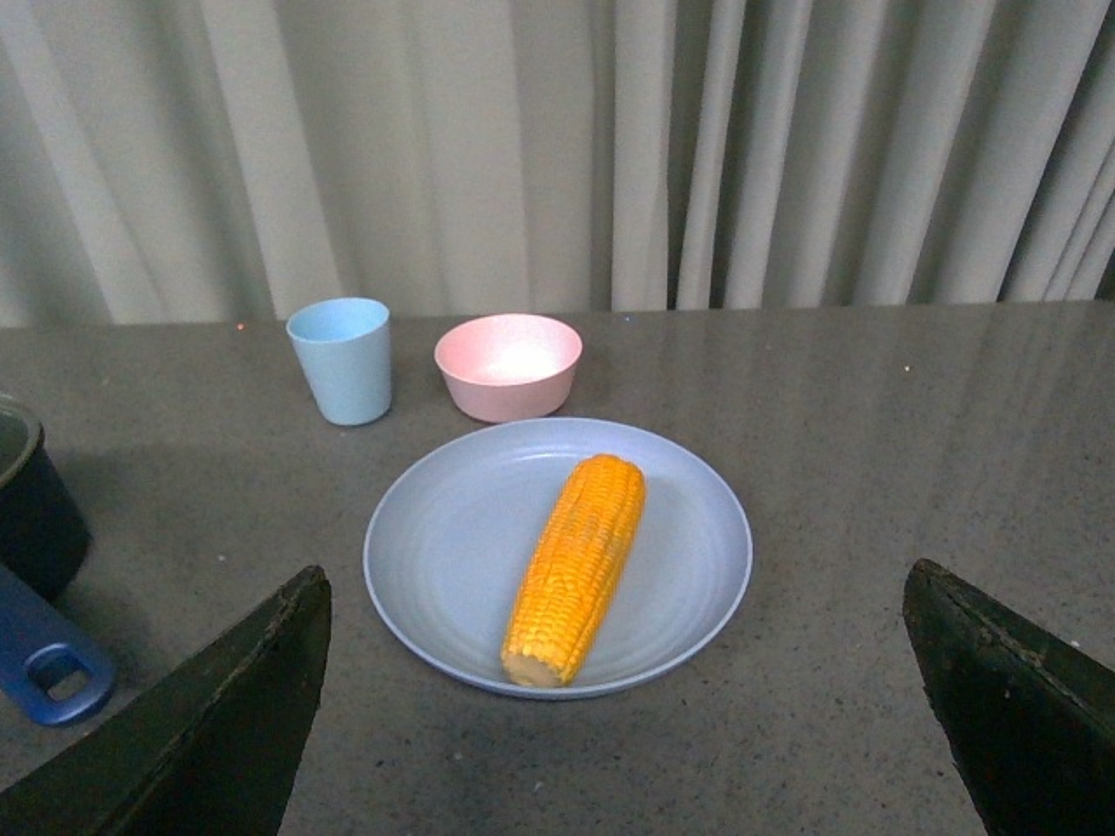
Input: Looking from the camera, where would a wedge on the corn stop it from drifting sideways into the cup, left or right? Return JSON.
Output: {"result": "left"}
Input: Should a claim that the cup takes up more space than the plate seen at (455, 526) be corrected? Return JSON.
Output: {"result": "yes"}
Input: If the two vertical halves of the frame changed places, would the cup be found to the right of the centre line? Return JSON.
Output: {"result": "yes"}
Input: Suppose the right arm holds the cup and the left arm holds the plate seen at (455, 526), each across its width. Which arm has its fingers closer together, right arm or left arm? Return JSON.
Output: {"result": "right arm"}
